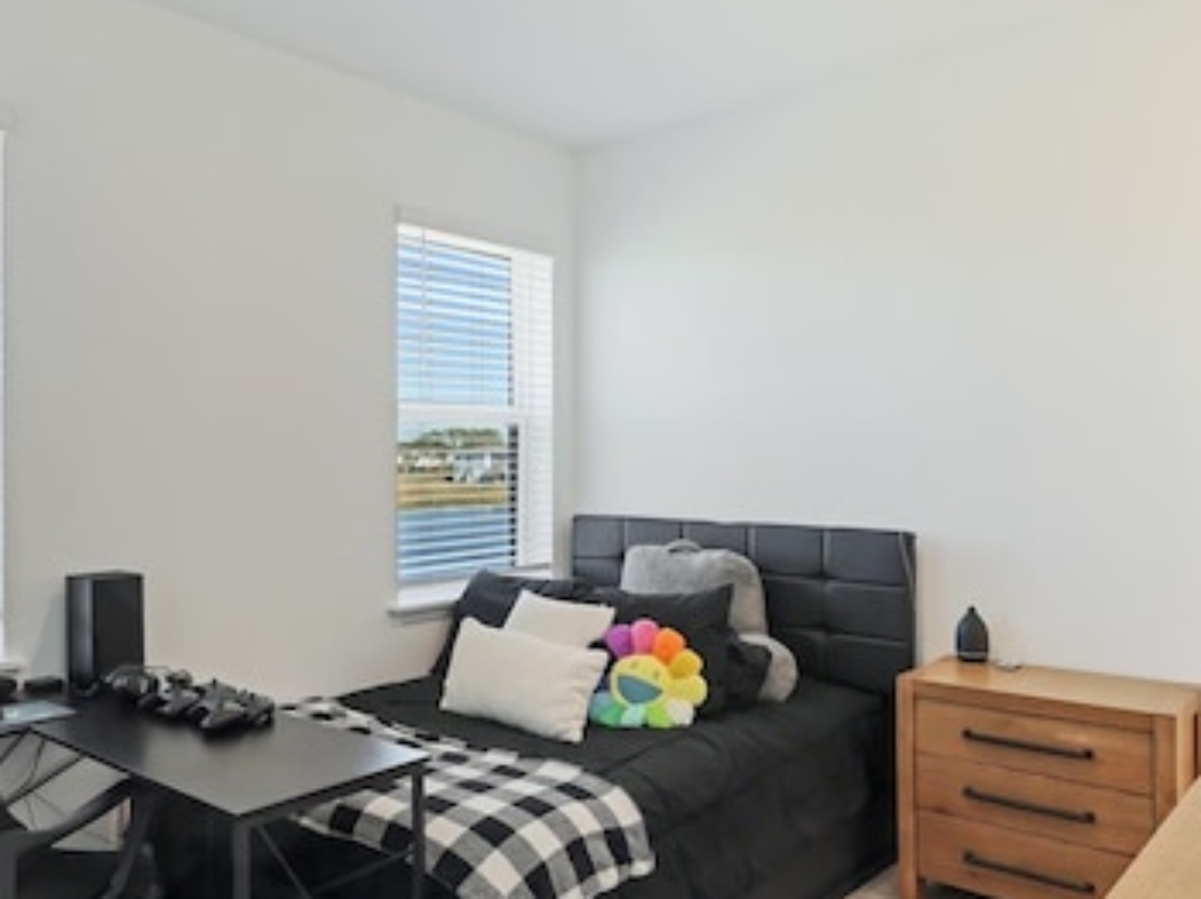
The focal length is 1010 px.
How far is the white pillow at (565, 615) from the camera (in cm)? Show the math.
Edges: (510, 610), (608, 630)
Actual size: about 31.4 cm
Size in the image = sqrt((608 - 510)^2 + (630 - 610)^2) = 100 px
Distance = focal length * actual size / size in the image = 1010 * 31.4 / 100 = 317.1 cm
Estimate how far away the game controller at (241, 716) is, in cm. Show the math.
Edges: (196, 723), (277, 706)
Actual size: about 19.1 cm
Size in the image = sqrt((277 - 196)^2 + (723 - 706)^2) = 83 px
Distance = focal length * actual size / size in the image = 1010 * 19.1 / 83 = 232.4 cm
